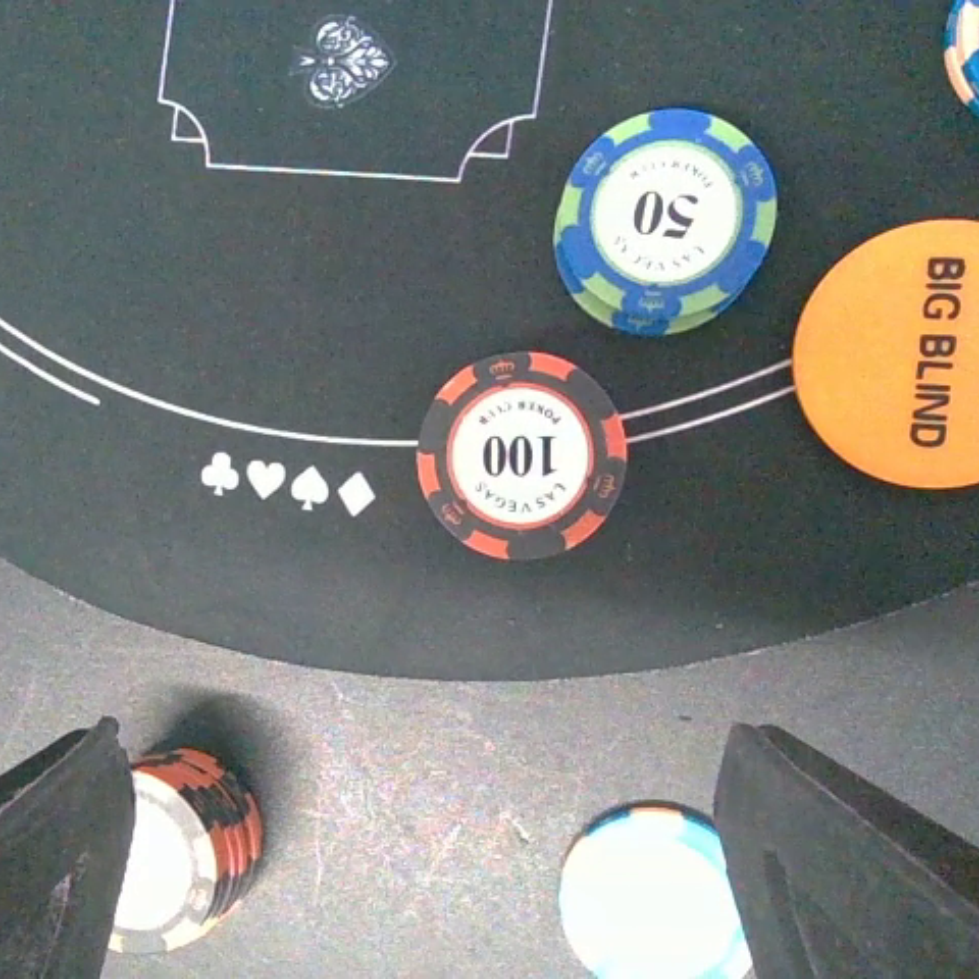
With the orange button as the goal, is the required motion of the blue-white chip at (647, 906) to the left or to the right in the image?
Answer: right
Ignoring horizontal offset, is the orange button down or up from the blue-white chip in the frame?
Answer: up
